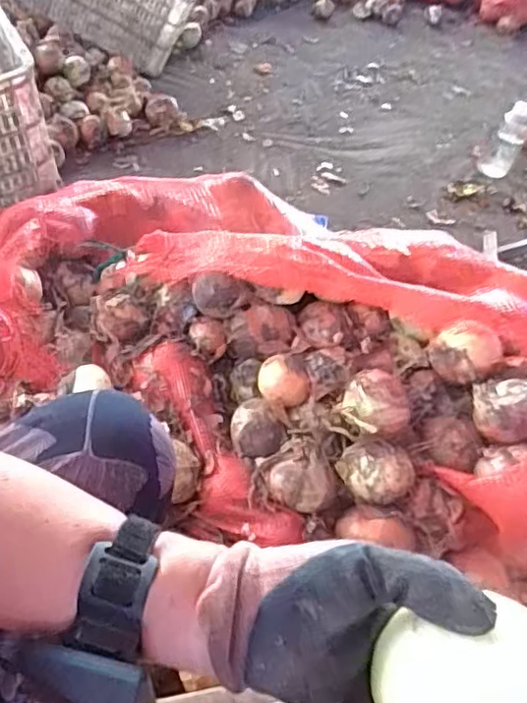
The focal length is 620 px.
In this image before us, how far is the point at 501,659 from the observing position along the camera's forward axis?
31.8 centimetres

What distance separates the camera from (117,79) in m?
1.59

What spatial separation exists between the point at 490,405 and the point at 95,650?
61.3 cm

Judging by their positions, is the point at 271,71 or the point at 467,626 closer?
the point at 467,626

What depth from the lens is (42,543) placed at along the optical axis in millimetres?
324

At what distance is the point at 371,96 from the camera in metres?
1.97

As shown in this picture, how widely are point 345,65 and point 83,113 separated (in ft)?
3.23

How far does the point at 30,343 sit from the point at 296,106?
1.29m

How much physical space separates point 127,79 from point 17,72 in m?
0.73

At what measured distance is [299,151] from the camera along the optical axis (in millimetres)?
1681

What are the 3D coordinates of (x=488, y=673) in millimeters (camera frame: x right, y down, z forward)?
(97, 148, 316)

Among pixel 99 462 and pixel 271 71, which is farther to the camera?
pixel 271 71

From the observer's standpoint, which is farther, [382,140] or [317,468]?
[382,140]

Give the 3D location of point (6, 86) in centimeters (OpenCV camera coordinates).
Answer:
(-41.0, -42.3, 92.0)

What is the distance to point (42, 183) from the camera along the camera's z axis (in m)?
1.09

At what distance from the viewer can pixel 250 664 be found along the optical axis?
317 mm

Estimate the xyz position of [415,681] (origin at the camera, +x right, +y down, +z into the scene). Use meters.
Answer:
(0.066, 0.156, 0.318)

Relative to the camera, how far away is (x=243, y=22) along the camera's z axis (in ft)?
6.96

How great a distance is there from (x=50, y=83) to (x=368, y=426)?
45.62 inches

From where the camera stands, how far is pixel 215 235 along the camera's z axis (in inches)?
35.00

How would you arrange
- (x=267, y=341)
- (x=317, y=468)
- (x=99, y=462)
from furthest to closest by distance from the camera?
(x=267, y=341) > (x=317, y=468) > (x=99, y=462)

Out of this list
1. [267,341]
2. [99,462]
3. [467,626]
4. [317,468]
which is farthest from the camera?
[267,341]

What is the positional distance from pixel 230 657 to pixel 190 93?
175.7cm
